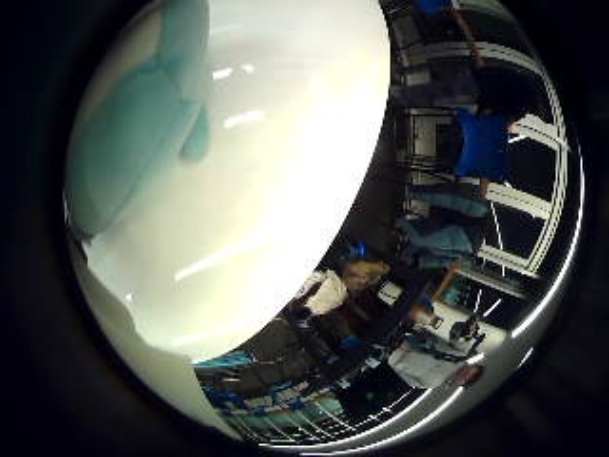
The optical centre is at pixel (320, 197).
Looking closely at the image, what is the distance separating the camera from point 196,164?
70 millimetres

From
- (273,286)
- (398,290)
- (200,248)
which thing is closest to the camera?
(200,248)

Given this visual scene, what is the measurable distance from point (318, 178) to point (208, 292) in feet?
0.479

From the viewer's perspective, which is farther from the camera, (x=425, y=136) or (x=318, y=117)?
(x=425, y=136)

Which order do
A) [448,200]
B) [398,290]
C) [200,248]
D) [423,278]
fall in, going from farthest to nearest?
[398,290] > [448,200] > [423,278] > [200,248]

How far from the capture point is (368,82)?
0.430ft

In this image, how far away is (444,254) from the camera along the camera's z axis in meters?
0.879

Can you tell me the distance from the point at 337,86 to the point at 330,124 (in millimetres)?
40

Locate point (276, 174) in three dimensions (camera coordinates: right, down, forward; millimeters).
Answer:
(-34, -16, 104)

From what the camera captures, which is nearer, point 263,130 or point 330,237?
point 263,130

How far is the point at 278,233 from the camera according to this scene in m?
0.116

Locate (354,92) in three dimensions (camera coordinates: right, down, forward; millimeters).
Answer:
(33, -106, 124)

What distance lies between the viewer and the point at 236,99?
0.242 feet

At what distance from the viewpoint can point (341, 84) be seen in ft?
0.373

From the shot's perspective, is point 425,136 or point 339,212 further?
point 425,136

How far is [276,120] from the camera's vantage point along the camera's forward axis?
0.093 metres

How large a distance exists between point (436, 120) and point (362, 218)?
1.863 meters

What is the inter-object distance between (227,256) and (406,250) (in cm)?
137.5

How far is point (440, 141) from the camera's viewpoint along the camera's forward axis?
1.642 m

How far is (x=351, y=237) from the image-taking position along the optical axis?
139.9cm

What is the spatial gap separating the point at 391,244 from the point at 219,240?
251.6cm

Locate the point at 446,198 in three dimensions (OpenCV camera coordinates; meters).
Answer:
(0.869, 0.028, 0.794)

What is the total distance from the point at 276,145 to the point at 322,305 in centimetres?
115.3
